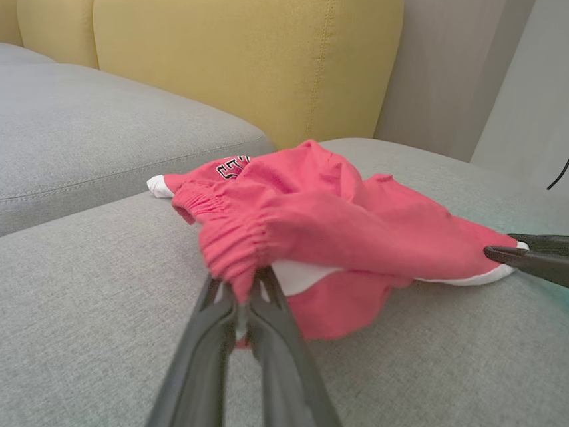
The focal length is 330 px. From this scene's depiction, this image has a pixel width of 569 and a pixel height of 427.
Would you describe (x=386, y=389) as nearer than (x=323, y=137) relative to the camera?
Yes

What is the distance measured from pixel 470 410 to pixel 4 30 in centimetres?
272.6

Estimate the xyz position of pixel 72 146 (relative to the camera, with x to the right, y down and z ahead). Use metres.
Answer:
(-0.315, -0.102, 0.450)

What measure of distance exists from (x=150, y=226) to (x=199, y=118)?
42.9cm

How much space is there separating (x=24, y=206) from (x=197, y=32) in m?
0.651

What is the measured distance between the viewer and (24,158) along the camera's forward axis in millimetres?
404

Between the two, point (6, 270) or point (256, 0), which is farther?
point (256, 0)

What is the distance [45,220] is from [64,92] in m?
0.448

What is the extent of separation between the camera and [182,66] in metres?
0.894

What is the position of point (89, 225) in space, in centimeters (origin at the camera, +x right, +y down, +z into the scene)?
(-16.8, 1.0, 26.0)

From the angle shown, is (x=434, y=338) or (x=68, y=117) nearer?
(x=434, y=338)

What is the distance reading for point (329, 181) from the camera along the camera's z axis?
0.736 ft

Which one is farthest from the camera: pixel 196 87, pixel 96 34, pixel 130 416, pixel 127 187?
pixel 96 34

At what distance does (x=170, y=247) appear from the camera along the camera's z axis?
0.230 meters

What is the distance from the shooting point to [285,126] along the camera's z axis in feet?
2.368

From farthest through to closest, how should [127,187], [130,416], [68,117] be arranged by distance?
[68,117], [127,187], [130,416]

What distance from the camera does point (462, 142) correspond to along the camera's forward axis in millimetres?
878

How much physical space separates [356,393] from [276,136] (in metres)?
0.643

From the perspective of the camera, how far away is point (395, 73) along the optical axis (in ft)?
2.814

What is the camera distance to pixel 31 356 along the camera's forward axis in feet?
0.456

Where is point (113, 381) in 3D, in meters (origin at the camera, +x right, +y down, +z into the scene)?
(-0.078, 0.078, 0.135)

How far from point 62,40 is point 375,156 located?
1.637 metres

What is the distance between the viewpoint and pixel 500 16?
70.5 centimetres
